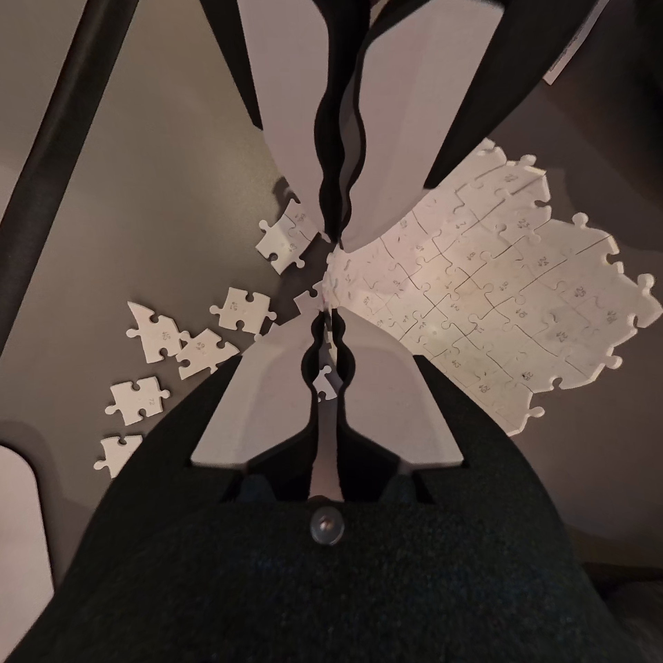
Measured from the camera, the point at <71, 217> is 16.8 centimetres away.
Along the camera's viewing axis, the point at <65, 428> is 18.4 centimetres out.
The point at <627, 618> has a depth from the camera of 21.6 centimetres.
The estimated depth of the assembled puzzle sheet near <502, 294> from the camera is 16.4 centimetres.
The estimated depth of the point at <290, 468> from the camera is 7.0 centimetres.
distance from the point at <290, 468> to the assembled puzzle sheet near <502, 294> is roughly 15.6 centimetres
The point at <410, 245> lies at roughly 17.0 centimetres from the camera.
